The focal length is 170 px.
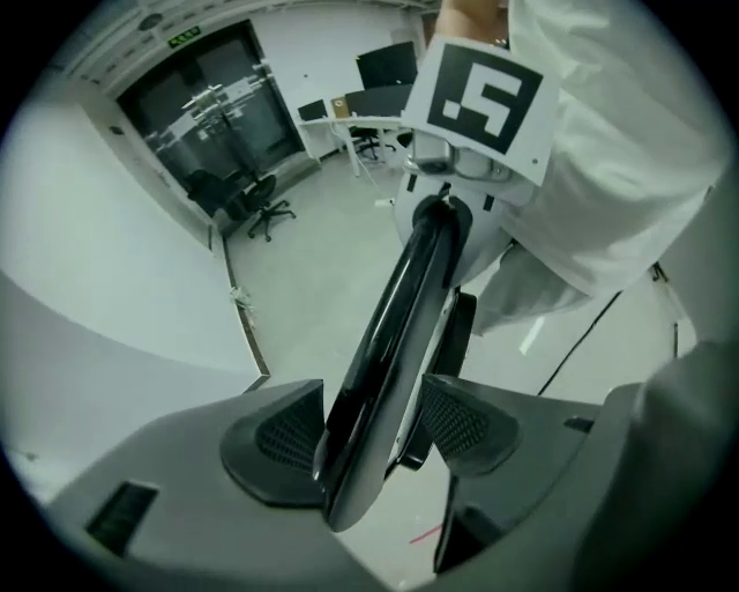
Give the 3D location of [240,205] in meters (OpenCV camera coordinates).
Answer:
(-1.426, -0.941, 1.515)

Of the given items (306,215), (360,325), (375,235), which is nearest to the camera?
(360,325)

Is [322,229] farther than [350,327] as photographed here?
Yes

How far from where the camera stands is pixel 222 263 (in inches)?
65.29

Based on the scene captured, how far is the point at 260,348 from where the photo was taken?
1.179 meters

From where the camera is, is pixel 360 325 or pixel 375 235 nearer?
pixel 360 325

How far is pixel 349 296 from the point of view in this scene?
121.9 cm

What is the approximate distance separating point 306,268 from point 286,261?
0.909 ft

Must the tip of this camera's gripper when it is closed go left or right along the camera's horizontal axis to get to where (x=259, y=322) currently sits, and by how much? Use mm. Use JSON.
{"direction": "left", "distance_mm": 947}

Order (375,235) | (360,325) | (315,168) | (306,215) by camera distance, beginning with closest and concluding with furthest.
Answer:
(360,325), (375,235), (306,215), (315,168)

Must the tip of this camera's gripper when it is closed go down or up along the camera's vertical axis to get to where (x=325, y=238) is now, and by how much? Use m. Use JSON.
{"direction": "up", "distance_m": 0.552}

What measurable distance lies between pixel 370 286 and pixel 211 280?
1486 mm

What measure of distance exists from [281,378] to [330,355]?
403mm

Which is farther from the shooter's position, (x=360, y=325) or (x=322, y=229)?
(x=322, y=229)

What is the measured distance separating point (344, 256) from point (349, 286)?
29.6cm

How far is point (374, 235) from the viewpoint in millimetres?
1444

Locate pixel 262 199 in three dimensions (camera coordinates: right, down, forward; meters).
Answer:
(-1.151, -0.971, 1.532)

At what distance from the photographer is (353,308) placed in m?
1.167

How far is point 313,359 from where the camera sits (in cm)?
105.9

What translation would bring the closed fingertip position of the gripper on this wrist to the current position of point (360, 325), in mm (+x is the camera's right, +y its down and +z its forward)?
(-86, 156, 992)

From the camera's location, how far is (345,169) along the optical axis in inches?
87.02

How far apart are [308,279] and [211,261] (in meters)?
1.246

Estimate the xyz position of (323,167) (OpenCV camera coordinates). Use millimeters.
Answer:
(-792, -2022, 2428)

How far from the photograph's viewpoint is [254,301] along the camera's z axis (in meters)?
1.411

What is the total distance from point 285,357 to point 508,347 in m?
1.414

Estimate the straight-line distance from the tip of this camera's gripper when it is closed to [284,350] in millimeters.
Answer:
1251

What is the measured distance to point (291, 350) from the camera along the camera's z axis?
1.119m
